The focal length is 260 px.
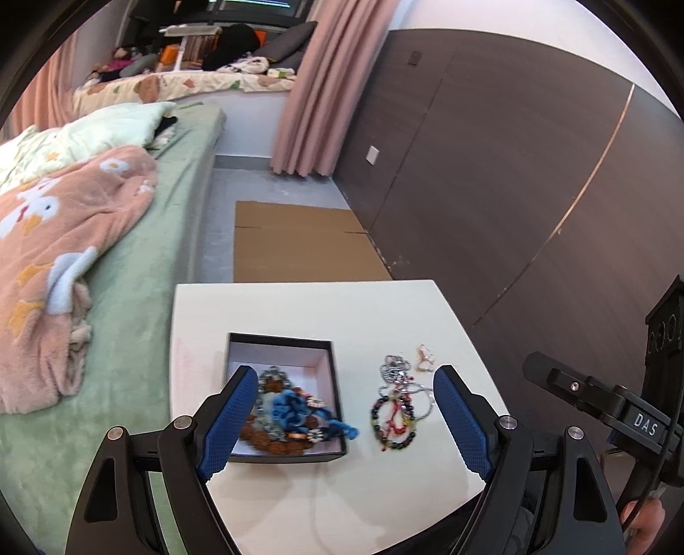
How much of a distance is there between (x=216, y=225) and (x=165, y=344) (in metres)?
0.989

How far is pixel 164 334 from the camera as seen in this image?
0.888 feet

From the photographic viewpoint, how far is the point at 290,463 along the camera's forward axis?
220 mm

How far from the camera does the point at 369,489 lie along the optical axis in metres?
0.222

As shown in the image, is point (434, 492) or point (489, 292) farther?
point (489, 292)

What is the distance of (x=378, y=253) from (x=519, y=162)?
82.2 centimetres

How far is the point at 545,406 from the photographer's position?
53.4cm

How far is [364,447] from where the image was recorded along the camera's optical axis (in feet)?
0.838

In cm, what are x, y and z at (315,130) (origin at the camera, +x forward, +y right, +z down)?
(134.5, -17.0, -99.5)

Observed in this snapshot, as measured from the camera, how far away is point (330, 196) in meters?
1.599

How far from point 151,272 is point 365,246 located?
3.633 feet

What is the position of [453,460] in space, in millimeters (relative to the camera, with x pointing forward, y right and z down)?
(265, 139, 207)

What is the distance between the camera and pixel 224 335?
29.1 cm

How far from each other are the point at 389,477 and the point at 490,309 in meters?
0.667

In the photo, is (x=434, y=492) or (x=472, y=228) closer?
(x=434, y=492)

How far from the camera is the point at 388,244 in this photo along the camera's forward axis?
1227 mm

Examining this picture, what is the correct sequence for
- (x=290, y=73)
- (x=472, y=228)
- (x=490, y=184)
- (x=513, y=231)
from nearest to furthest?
(x=513, y=231) → (x=490, y=184) → (x=472, y=228) → (x=290, y=73)
